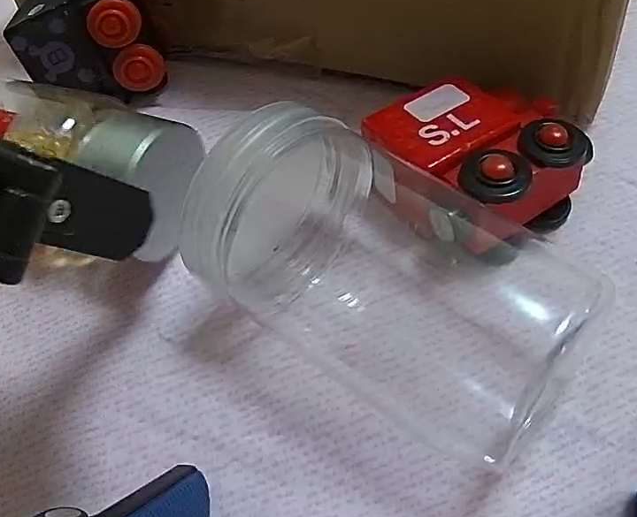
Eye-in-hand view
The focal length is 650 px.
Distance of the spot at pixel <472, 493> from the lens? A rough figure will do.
14 centimeters

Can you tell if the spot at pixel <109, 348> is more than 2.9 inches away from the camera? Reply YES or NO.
YES

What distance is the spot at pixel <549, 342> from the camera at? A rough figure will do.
16 centimeters

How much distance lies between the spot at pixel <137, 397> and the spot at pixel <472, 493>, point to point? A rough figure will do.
9 centimeters

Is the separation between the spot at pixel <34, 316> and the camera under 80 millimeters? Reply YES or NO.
NO

